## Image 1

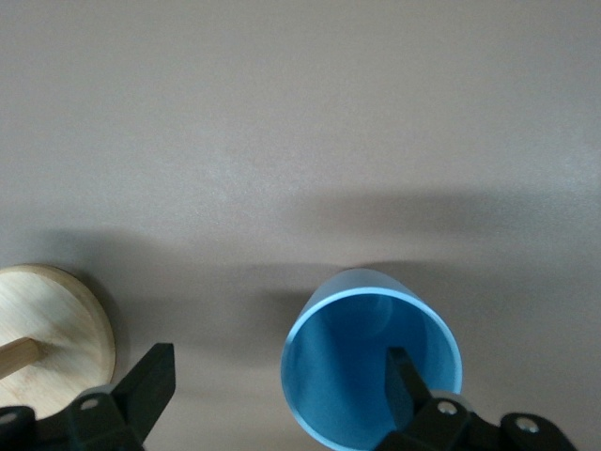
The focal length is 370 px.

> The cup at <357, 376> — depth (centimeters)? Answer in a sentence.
Seen from the camera, the cup at <357, 376> lies at a depth of 22.4 cm.
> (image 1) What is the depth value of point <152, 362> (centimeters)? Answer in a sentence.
Seen from the camera, point <152, 362> lies at a depth of 13.2 cm.
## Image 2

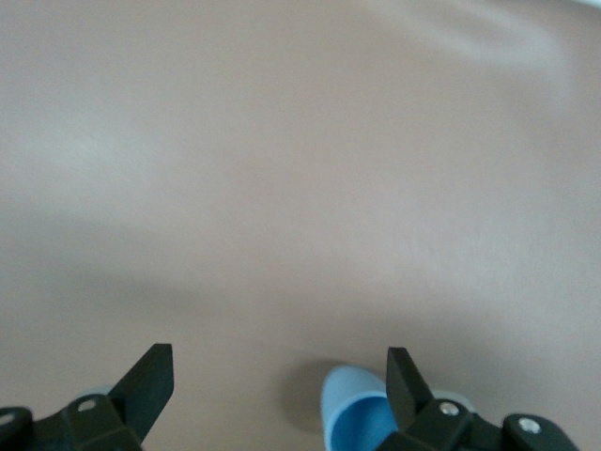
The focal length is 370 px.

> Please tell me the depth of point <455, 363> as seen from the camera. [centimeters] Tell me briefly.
Point <455, 363> has a depth from the camera of 41.2 cm.
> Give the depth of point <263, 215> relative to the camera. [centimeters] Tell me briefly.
The photo places point <263, 215> at a depth of 40.1 cm.
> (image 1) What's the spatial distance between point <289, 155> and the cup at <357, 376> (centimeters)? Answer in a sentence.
As the crow flies, point <289, 155> to the cup at <357, 376> is 15.3 cm.
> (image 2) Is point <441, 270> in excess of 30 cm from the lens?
yes
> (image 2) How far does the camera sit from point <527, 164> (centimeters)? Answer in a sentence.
From where the picture was taken, point <527, 164> is about 42.3 cm away.
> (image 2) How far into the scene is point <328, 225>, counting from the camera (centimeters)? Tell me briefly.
In camera coordinates, point <328, 225> has a depth of 40.6 cm.
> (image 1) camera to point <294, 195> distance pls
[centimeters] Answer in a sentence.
Seen from the camera, point <294, 195> lies at a depth of 26.0 cm.
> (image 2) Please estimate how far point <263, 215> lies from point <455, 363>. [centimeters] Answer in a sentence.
A straight line from point <263, 215> to point <455, 363> would be 27.4 cm long.
